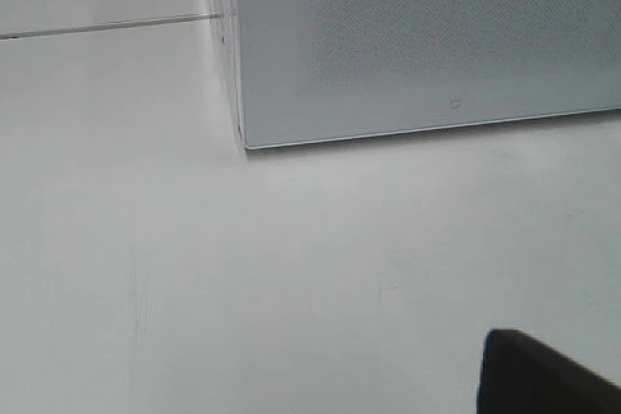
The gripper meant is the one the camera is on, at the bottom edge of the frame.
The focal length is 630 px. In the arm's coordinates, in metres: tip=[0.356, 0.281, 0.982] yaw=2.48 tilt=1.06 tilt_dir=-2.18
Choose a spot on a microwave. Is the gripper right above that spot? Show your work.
Microwave: at (353, 45)
Going straight down, the gripper lands: below the image
Gap right in the image ≈ 0.076 m
Gap up in the image ≈ 0.345 m
Image right, in the arm's axes = (cos(yaw), sin(yaw)) = (cos(2.48), sin(2.48)) = (-0.789, 0.614)
Image up, in the arm's axes = (-sin(yaw), cos(yaw)) = (-0.614, -0.789)
Move = gap right × image right + gap up × image up = 0.076 × (-0.789, 0.614) + 0.345 × (-0.614, -0.789) = (-0.272, -0.226) m
New position = tip + move = (0.356, 0.281) + (-0.272, -0.226) = (0.084, 0.055) m
Distance to move = √((-0.272)² + (-0.226)²) = 0.354 m
Lined up (within 0.02 m)? 0.354 ≥ 0.02, so no
